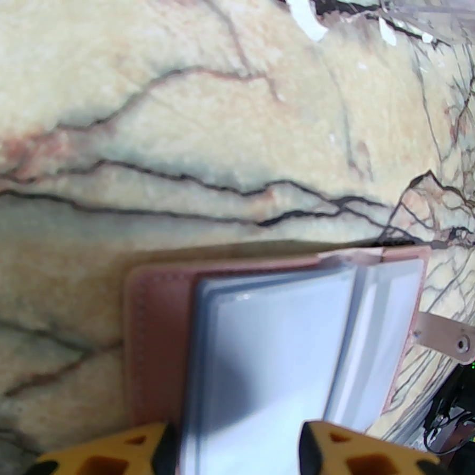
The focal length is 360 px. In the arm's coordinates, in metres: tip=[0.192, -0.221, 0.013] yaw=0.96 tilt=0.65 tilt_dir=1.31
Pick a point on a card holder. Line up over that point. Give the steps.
Card holder: pixel (156, 340)
Going straight down, the gripper lands at: (218, 423)
Offset right in the image ≈ -0.014 m
Offset up in the image ≈ 0.028 m
Image right, in the arm's axes = (cos(yaw), sin(yaw)) = (cos(0.96), sin(0.96)) = (0.574, 0.819)
Image up, in the arm's axes = (-sin(yaw), cos(yaw)) = (-0.819, 0.574)
Move = offset right · image right + offset up · image up = -0.014 · (0.574, 0.819) + 0.028 · (-0.819, 0.574) = (-0.031, 0.005) m
Target = tip + move = (0.192, -0.221) + (-0.031, 0.005) = (0.161, -0.216) m
Length of the move = √((-0.031)² + 0.005²) = 0.031 m
Lined up before the move (within 0.02 m)? 0.031 ≥ 0.02, so no
